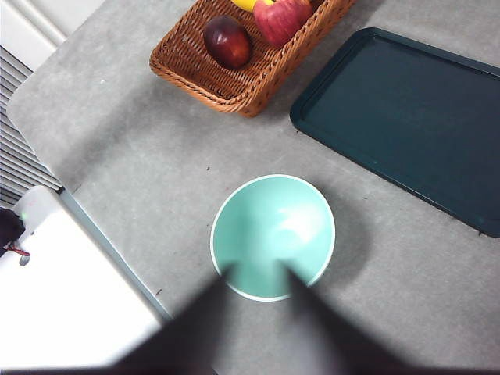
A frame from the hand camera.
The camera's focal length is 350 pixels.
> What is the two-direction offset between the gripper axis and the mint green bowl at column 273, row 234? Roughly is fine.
Right by 2 centimeters, then down by 11 centimeters.
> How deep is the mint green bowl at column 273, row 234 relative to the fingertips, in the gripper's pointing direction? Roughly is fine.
23 centimeters.
